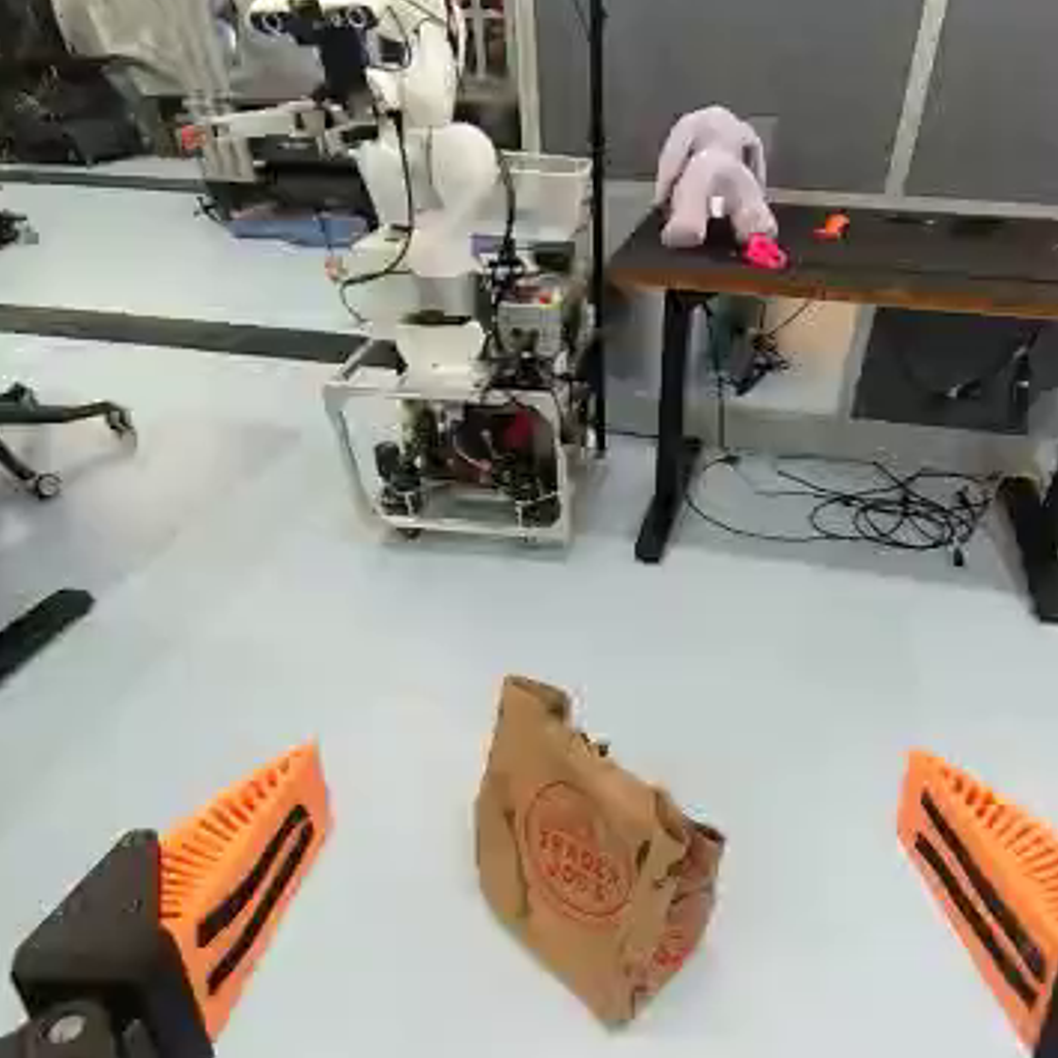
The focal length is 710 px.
### Looking at the picture, what's the actual width of the bag?
A: 34cm
B: 18cm
A

### what is distance of the bag to the camera
A: 159cm
B: 296cm
C: 552cm
D: 85cm
D

